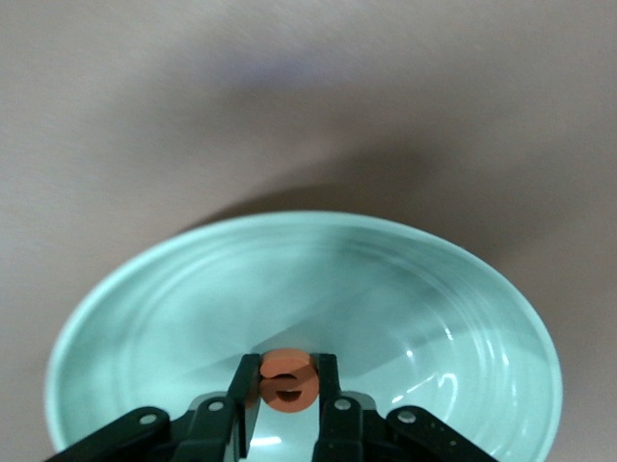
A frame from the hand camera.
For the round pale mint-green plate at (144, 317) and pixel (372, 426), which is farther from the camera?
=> The round pale mint-green plate at (144, 317)
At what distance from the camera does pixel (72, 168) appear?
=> Roughly 12.9 cm
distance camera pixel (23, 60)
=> Roughly 11.5 cm
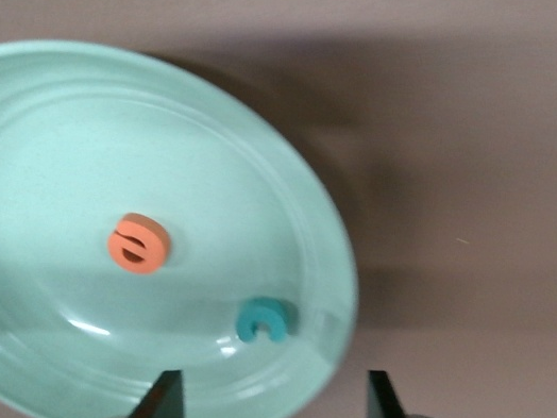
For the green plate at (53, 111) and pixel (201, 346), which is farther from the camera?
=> Pixel (201, 346)
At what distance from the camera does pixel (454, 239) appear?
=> Roughly 18.0 cm
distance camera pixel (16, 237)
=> Roughly 19.3 cm
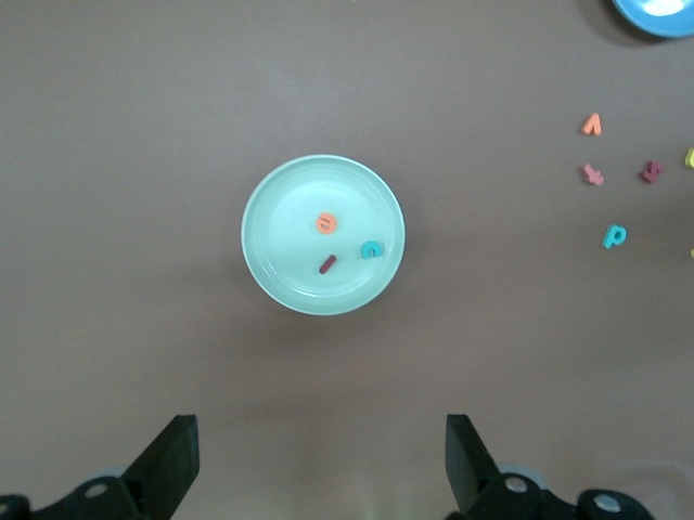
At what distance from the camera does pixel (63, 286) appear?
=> Roughly 51.9 cm
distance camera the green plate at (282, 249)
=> Roughly 53.2 cm
